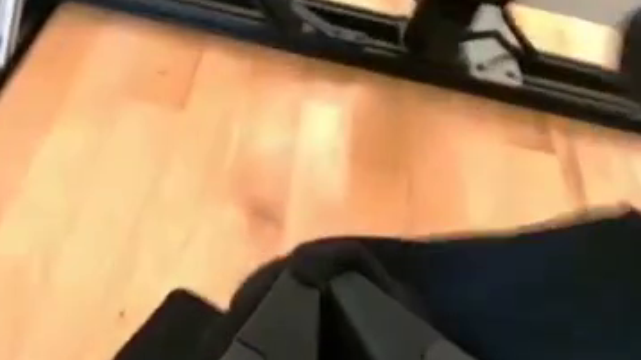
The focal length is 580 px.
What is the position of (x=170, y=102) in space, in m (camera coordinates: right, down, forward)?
(-0.122, -0.062, 0.464)

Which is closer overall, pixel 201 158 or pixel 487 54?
pixel 201 158

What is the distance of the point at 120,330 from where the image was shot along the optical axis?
1.088ft

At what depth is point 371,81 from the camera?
547mm

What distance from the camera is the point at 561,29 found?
68.3 centimetres

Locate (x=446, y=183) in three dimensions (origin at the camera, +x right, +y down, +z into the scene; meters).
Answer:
(0.099, 0.003, 0.483)

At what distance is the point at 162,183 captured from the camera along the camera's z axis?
0.410 metres

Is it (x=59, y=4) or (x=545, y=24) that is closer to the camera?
(x=59, y=4)

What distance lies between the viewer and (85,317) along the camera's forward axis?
0.332 metres

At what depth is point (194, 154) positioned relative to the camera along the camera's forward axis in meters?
0.435

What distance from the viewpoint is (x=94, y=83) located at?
0.458m

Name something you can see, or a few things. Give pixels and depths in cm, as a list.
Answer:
- table (169, 167): 42.2 cm

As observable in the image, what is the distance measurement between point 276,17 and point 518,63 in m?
0.245

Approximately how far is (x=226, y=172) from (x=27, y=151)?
0.144 metres

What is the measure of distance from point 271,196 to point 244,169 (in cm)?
3.1

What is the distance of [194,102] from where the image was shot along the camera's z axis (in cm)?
47.1

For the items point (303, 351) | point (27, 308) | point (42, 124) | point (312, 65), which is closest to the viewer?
point (303, 351)
